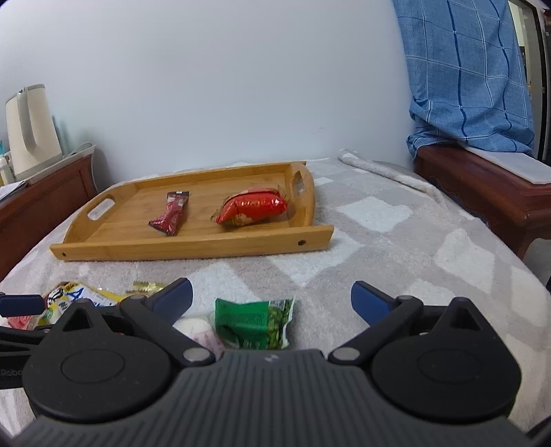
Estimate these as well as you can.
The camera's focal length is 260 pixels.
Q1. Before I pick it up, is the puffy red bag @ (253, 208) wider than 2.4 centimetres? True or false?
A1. True

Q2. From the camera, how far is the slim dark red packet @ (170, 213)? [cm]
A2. Approximately 31.1 centimetres

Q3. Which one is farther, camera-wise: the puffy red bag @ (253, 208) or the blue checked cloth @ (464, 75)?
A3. The blue checked cloth

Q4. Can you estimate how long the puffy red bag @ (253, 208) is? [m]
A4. Approximately 0.084 metres

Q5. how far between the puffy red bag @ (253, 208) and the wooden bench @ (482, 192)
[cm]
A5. Approximately 38.6 centimetres

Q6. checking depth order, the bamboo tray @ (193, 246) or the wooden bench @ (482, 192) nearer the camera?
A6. The bamboo tray

